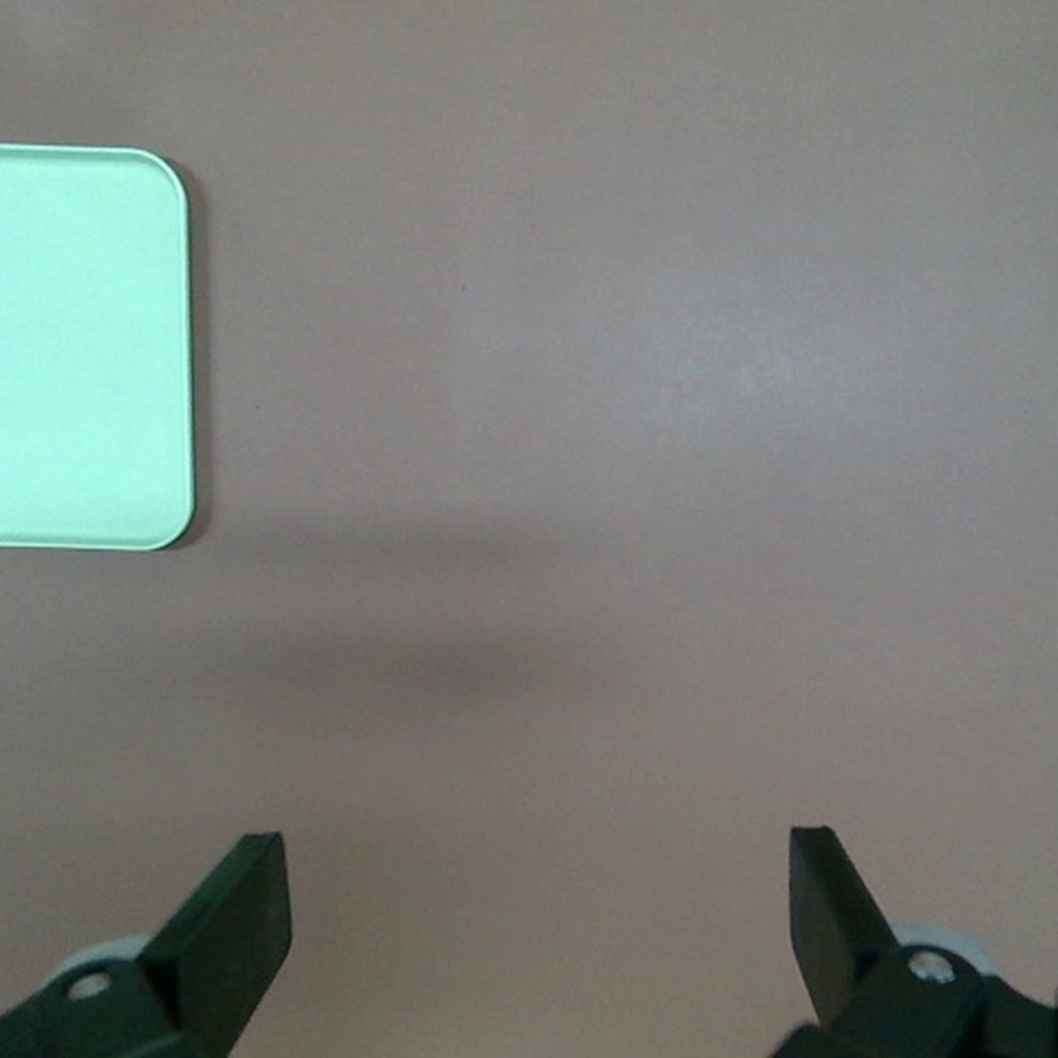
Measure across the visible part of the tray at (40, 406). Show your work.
Real span ~ 26.5 cm
Opposite edges: (39, 148), (39, 545)
Span in the image = 545 - 148 = 397 px
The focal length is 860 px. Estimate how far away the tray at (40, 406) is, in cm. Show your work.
Distance from the camera = focal length * real span / span in the image = 860 * 26.5 / 397 = 57.4 cm
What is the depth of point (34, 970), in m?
0.63
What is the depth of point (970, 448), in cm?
57.8
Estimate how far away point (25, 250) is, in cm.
56.6
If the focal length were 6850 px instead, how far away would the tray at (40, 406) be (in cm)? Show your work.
Distance from the camera = focal length * real span / span in the image = 6850 * 26.5 / 397 = 457.2 cm
